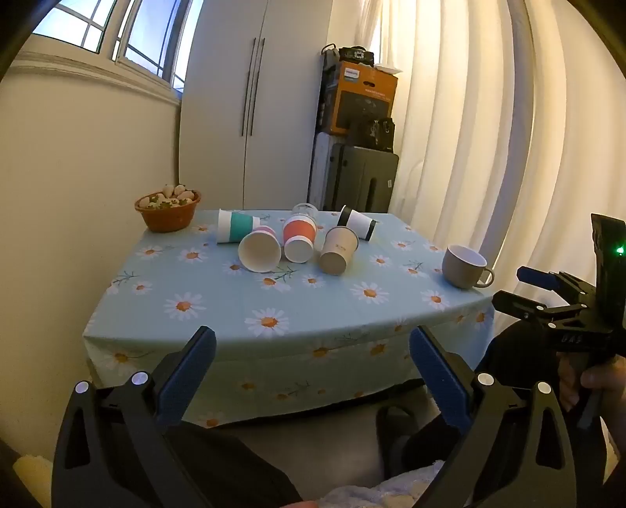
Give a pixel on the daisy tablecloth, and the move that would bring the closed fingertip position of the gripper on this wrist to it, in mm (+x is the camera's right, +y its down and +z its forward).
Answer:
(219,297), offset (-146, 20, 217)

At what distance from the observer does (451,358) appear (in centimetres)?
7.8

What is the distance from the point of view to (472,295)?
1.429ft

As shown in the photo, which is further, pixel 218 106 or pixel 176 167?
pixel 176 167

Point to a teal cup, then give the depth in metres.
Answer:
(235, 228), 0.477 metres

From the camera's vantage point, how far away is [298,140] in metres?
1.640

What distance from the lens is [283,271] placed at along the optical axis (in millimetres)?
437

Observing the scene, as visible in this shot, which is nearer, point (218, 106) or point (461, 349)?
point (461, 349)

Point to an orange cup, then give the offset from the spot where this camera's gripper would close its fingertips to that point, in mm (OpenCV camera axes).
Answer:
(299, 238), offset (-28, -77, 312)

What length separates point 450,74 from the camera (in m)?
0.842

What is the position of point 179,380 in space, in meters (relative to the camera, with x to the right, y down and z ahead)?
(-0.050, 0.044, 0.071)

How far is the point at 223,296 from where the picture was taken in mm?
351

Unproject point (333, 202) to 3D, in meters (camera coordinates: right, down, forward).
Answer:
(0.121, -0.388, 1.554)

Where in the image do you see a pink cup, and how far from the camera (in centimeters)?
(259,251), 41.0 centimeters

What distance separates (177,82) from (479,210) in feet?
6.589

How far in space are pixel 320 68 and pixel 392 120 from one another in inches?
27.16

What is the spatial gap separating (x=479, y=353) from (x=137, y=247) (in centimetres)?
82.1

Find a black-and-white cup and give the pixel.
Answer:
(358, 227)

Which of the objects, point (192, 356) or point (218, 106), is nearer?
point (192, 356)

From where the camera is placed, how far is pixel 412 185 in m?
1.340

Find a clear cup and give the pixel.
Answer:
[304,210]

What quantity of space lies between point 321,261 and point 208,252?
0.760 feet

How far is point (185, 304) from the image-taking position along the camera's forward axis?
0.319 metres
